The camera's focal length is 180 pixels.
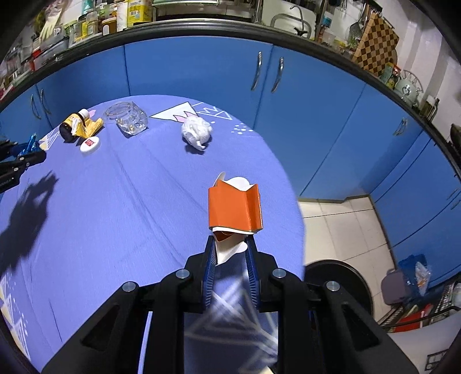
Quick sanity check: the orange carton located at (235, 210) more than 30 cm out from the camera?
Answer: No.
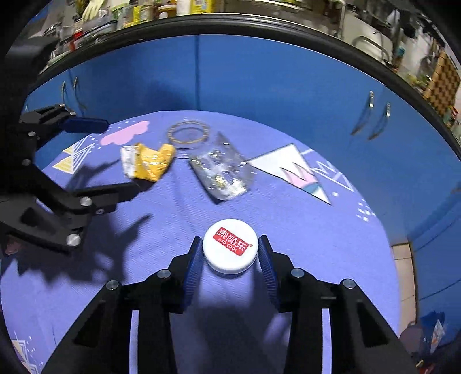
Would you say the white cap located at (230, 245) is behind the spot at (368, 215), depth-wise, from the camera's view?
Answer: No.
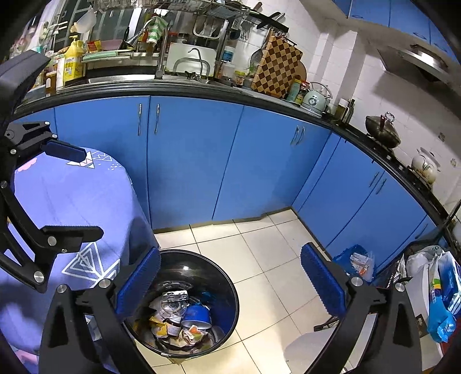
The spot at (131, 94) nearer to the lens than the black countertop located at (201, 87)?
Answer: Yes.
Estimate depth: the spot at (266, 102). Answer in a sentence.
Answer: The z-distance from the camera to the spot at (266, 102) is 68.5 cm.
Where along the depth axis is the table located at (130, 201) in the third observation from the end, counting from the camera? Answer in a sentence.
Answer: From where the picture was taken, the table located at (130, 201) in the third observation from the end is about 18.3 cm away.
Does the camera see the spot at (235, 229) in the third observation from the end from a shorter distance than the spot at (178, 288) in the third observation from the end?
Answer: No.
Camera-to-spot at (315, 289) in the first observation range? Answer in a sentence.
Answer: The z-distance from the camera to the spot at (315, 289) in the first observation is 6.9 cm.
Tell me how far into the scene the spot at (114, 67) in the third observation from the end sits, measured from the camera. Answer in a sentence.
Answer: Along the camera's viewing axis, the spot at (114, 67) in the third observation from the end is 29.6 cm out.
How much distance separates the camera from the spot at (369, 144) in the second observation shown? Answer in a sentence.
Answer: Seen from the camera, the spot at (369, 144) in the second observation shown lies at a depth of 31.9 cm.
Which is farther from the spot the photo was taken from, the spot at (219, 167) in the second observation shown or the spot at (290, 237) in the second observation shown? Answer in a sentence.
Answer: Of the spot at (219, 167) in the second observation shown and the spot at (290, 237) in the second observation shown, the camera is farther from the spot at (219, 167) in the second observation shown.
